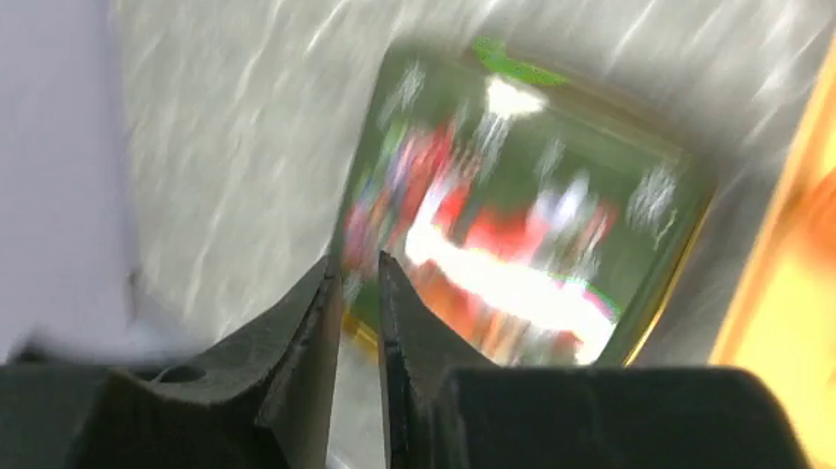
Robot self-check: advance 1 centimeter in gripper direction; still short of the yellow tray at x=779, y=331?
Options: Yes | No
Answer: Yes
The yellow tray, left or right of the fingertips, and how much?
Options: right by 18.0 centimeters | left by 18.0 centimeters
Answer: right by 18.0 centimeters
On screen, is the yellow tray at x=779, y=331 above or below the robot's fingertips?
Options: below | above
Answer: below
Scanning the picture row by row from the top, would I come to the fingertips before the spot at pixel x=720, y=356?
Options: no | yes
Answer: yes
